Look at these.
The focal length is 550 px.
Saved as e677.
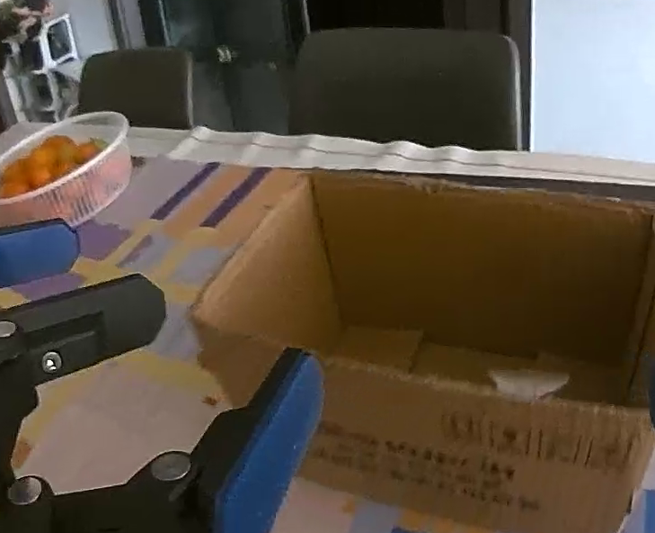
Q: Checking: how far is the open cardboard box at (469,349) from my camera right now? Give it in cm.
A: 40.8 cm
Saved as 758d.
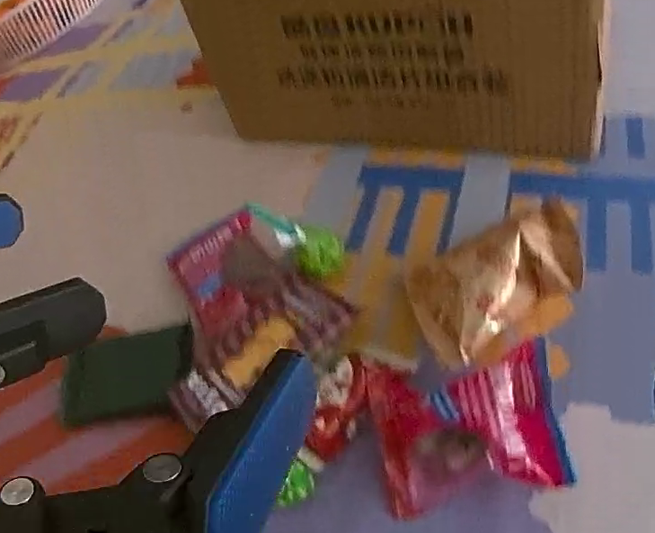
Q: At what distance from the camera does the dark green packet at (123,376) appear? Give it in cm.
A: 27.3 cm
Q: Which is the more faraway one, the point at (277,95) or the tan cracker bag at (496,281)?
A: the point at (277,95)
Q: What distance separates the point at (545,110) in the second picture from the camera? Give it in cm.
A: 25.5 cm
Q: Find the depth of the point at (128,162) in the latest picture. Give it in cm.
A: 40.2 cm
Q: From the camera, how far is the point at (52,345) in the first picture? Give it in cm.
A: 11.4 cm
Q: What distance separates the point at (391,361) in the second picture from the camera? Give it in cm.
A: 23.7 cm
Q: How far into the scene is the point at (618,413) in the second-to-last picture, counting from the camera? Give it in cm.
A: 18.2 cm
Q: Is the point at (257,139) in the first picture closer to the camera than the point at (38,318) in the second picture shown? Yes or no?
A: no
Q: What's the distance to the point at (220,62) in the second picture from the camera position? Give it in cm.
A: 31.3 cm
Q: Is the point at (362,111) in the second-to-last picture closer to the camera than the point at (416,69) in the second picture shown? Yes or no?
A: no
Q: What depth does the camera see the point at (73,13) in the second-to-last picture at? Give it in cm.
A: 195.5 cm
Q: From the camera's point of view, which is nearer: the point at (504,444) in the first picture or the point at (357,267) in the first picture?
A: the point at (504,444) in the first picture
